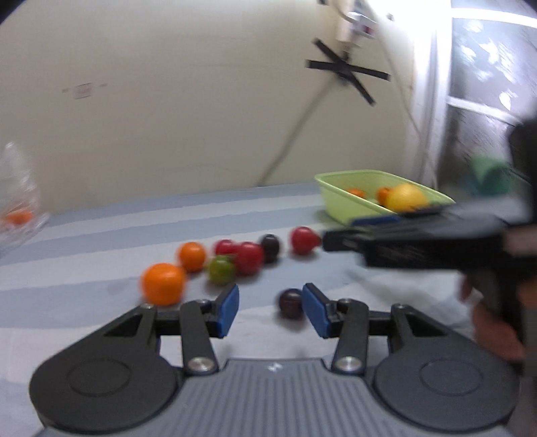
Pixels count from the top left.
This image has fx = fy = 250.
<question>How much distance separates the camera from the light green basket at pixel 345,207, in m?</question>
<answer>0.30 meters</answer>
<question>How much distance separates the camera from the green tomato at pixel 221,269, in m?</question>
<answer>0.21 meters</answer>
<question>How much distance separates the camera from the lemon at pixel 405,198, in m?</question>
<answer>0.30 meters</answer>
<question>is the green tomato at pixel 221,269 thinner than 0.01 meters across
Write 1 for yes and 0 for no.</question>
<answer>0</answer>
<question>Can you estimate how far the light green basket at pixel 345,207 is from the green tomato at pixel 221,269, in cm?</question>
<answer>18 centimeters</answer>
